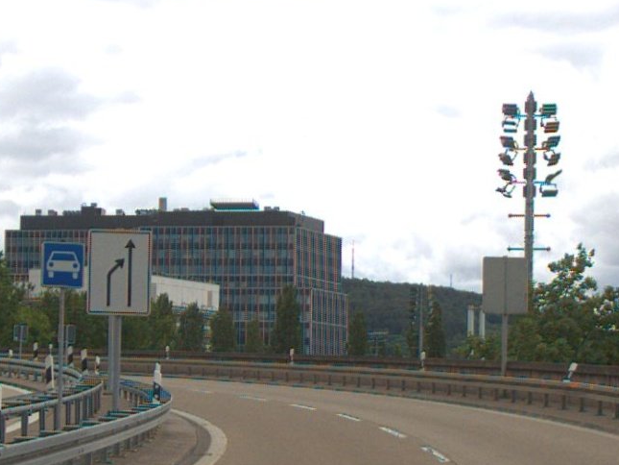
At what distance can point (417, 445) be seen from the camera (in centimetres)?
2777

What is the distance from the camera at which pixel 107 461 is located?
21614mm

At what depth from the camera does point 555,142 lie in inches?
3048

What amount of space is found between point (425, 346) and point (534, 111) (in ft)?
105

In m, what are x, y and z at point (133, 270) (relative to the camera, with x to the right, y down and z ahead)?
(-3.48, 0.72, 30.64)

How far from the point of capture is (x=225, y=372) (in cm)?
6431

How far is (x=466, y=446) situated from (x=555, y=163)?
51.2m

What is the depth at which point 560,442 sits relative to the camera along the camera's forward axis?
1104 inches

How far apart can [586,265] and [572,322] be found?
382cm

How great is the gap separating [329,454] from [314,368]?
112 ft

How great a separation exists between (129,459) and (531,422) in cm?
1362

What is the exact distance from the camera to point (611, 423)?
3229 cm

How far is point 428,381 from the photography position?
47043 millimetres

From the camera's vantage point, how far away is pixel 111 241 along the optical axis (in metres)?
30.6

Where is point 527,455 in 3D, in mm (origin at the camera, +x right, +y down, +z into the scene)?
(3453, 3391, 24753)

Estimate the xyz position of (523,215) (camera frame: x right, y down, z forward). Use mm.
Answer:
(10391, -757, 76799)

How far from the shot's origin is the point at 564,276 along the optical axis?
6750 cm
